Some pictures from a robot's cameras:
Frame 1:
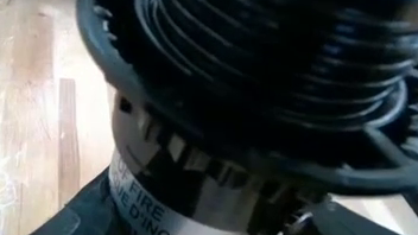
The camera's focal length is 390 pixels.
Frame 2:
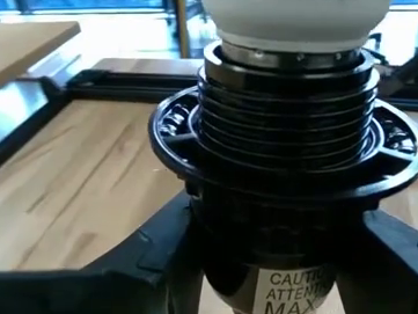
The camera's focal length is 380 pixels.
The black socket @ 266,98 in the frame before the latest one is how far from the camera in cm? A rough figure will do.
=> 6 centimetres
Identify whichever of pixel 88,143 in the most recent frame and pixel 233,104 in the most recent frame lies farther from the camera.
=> pixel 88,143 in the most recent frame
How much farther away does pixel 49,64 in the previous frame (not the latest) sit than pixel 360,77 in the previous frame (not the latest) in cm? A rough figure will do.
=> 27 centimetres
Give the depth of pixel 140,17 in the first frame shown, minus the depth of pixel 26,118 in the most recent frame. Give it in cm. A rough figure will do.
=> -57 centimetres
